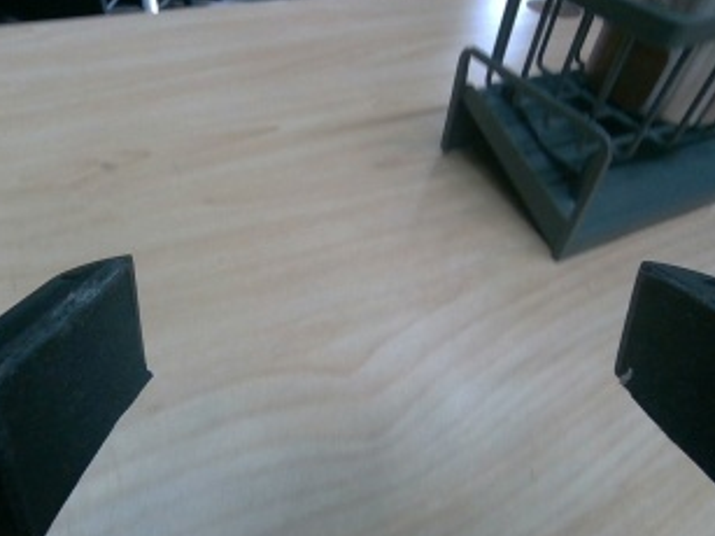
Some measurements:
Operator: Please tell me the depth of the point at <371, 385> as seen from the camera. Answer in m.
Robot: approximately 0.177m
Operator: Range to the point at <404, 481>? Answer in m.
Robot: approximately 0.155m
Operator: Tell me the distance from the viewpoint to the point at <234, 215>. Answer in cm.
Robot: approximately 23.1cm
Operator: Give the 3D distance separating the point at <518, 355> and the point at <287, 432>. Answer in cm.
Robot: approximately 9.0cm
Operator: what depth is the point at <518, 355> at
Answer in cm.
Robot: approximately 19.3cm
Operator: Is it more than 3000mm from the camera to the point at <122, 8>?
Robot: nope
